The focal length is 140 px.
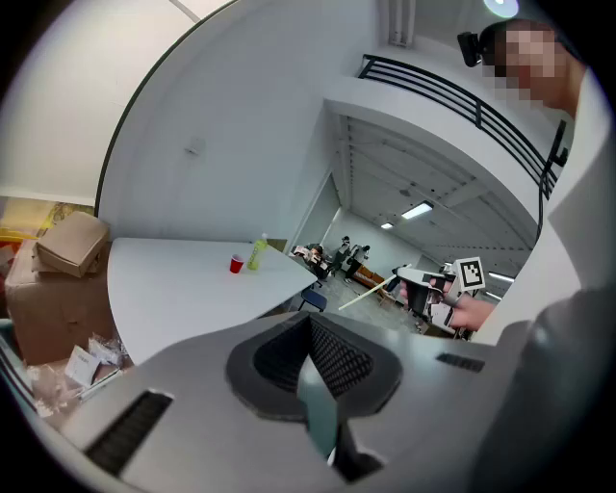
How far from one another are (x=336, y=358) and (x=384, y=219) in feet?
17.66

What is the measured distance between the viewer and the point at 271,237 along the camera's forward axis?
1732 mm

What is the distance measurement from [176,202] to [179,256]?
1.007 feet

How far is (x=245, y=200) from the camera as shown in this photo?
1071 millimetres

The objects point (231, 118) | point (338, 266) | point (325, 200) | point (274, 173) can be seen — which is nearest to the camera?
point (231, 118)

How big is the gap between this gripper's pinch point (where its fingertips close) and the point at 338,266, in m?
4.66

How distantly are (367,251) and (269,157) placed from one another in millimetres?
4660

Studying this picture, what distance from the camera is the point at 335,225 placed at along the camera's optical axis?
5185mm

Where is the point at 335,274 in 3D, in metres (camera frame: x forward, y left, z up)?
(4.956, -0.962, -1.053)

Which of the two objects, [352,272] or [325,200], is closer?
[325,200]

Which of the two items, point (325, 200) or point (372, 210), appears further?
point (372, 210)

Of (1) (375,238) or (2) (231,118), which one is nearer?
(2) (231,118)

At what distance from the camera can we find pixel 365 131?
65.07 inches

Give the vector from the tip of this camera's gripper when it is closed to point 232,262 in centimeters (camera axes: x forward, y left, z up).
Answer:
(53.2, 36.6, -3.0)

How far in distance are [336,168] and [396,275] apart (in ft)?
9.82

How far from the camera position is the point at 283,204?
160.1cm

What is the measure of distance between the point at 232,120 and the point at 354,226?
16.339 ft

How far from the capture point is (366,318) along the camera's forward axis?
3119 millimetres

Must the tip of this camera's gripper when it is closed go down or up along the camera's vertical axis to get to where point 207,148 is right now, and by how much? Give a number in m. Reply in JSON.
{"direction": "up", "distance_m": 0.566}

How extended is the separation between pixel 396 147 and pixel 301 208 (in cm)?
161.4

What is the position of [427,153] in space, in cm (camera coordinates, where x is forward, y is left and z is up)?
(133.0, -150.3, 114.6)

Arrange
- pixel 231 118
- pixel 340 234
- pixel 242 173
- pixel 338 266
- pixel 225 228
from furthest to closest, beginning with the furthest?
1. pixel 340 234
2. pixel 338 266
3. pixel 225 228
4. pixel 242 173
5. pixel 231 118

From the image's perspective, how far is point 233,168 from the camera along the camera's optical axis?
2.673 ft

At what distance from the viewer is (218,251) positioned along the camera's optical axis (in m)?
0.76

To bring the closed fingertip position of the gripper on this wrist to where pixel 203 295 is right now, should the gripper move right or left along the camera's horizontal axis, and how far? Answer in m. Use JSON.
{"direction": "left", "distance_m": 0.383}

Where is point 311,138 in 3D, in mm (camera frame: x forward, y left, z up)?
(1360, -38, 1151)

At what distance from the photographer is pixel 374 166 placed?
2384 millimetres
